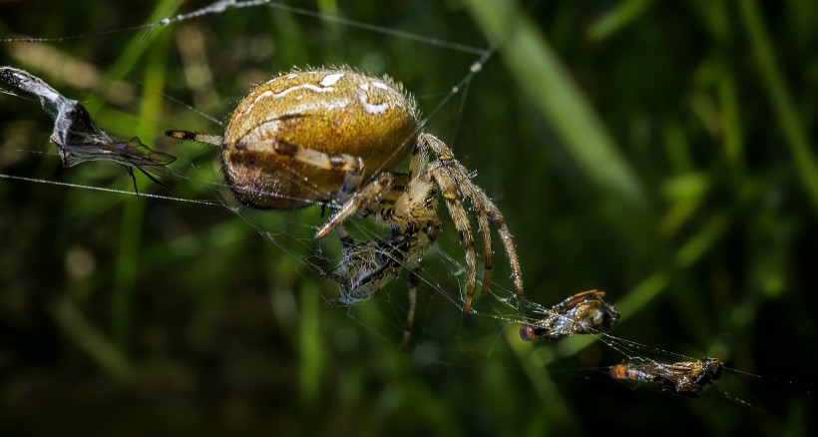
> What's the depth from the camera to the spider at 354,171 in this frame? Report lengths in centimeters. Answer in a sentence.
The distance from the camera to the spider at 354,171 is 7.0 centimeters.
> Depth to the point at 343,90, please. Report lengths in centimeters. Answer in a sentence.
The point at 343,90 appears at a camera distance of 7.1 centimeters.
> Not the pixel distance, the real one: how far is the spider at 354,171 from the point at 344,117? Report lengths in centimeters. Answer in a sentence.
In the real scene, the spider at 354,171 and the point at 344,117 are separated by 0.3 centimeters, point to point.
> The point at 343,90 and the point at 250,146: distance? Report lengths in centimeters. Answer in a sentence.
Between the point at 343,90 and the point at 250,146, the distance is 0.7 centimeters.
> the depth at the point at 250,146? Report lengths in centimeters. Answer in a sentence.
The estimated depth of the point at 250,146 from the camera is 7.0 centimeters.
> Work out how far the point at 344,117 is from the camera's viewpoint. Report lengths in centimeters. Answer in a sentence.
Judging by eye, the point at 344,117 is 7.0 centimeters from the camera.
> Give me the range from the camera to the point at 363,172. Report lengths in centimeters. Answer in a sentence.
Seen from the camera, the point at 363,172 lies at a depth of 7.1 centimeters.
